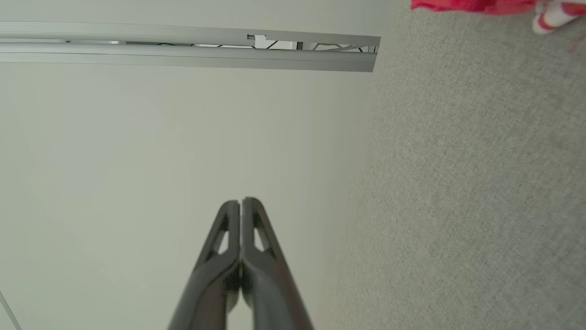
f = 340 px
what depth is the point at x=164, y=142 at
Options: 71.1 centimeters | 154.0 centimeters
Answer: 71.1 centimeters
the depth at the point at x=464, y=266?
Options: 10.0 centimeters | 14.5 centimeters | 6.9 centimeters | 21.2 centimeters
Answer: 21.2 centimeters
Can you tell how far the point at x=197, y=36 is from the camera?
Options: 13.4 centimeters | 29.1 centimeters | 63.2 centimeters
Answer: 63.2 centimeters
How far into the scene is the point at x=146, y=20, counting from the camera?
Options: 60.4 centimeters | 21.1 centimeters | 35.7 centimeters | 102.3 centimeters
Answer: 60.4 centimeters
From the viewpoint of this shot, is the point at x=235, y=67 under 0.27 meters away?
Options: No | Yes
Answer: No
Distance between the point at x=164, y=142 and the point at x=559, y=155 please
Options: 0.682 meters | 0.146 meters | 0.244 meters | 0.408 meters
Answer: 0.682 meters
